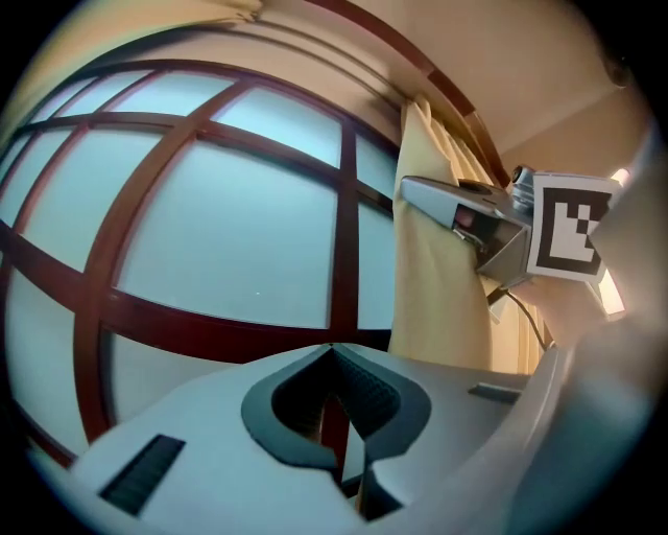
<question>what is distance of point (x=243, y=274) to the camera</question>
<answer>Somewhere near 15.1 cm.</answer>
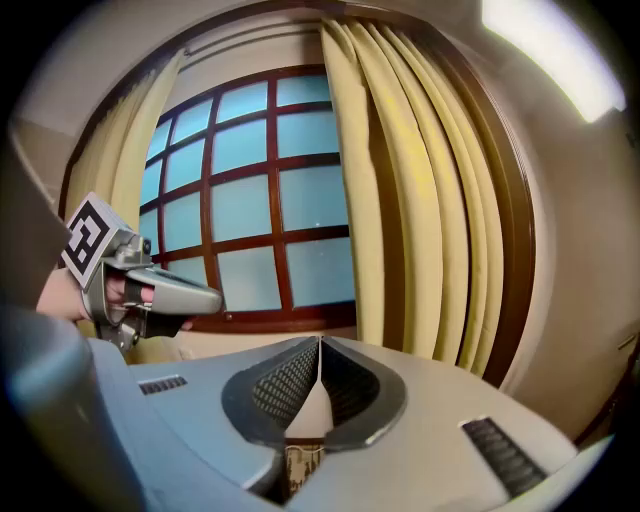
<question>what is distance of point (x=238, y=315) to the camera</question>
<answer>Somewhere near 49.3 cm.</answer>
